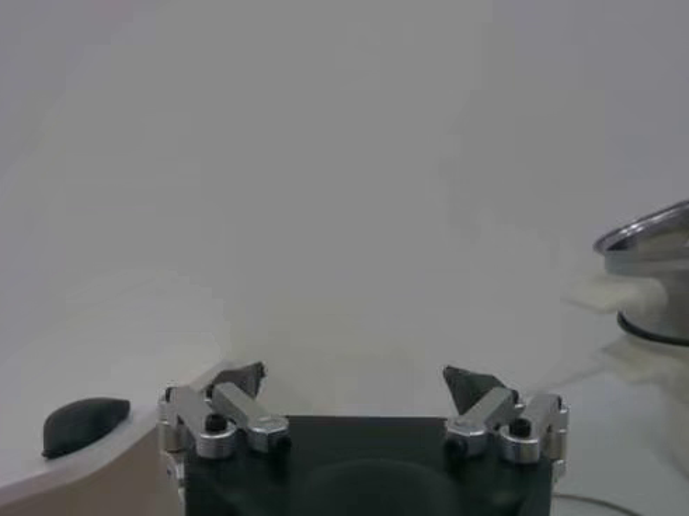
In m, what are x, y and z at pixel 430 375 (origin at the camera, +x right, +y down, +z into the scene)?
(0.129, 0.176, 0.695)

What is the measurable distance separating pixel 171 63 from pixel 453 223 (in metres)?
0.46

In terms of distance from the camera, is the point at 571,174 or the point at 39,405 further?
the point at 39,405

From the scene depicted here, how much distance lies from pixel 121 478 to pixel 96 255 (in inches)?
14.46

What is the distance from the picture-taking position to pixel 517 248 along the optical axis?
0.66 metres

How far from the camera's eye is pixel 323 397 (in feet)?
2.33

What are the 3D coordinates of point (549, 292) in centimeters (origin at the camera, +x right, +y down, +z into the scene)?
(29.6, 4.9, 66.8)

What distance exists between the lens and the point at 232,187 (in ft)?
2.19

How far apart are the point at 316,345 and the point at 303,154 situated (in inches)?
11.10

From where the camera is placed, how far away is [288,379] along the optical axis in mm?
709

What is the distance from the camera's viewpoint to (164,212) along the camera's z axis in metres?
0.68

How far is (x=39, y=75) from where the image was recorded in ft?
2.14

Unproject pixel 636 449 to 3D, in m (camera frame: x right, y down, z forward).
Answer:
(0.304, 0.199, 0.479)

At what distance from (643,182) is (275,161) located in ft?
1.68

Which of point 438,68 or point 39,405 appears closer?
point 438,68

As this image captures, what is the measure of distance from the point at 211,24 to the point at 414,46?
28.0cm

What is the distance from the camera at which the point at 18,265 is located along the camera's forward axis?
706mm

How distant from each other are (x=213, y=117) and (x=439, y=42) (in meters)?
0.33

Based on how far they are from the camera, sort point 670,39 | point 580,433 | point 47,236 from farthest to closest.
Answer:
point 47,236, point 670,39, point 580,433

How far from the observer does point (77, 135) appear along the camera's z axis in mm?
664

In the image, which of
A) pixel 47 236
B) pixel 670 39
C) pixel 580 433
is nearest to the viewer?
pixel 580 433

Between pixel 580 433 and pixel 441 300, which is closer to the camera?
pixel 580 433

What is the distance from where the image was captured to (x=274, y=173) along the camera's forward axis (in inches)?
25.96
